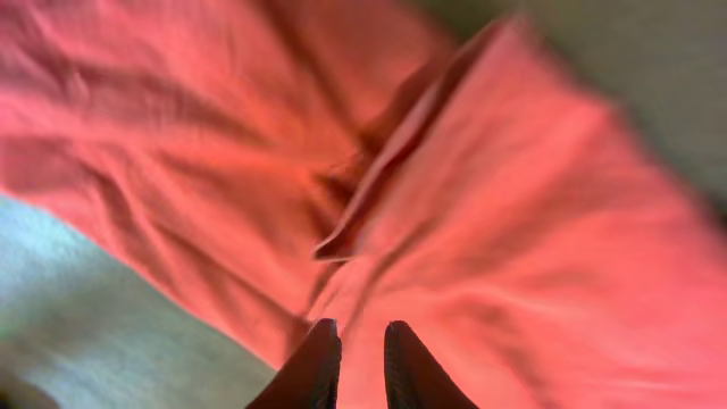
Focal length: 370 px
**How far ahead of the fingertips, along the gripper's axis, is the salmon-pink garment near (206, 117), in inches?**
About 5.1 in.

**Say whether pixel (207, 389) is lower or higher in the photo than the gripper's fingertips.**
Lower.

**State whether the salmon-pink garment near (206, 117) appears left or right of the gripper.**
Left.

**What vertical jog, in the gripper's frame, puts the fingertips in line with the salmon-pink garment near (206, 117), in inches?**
1.2 in up.

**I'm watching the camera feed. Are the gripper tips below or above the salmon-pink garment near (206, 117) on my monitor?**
Below.

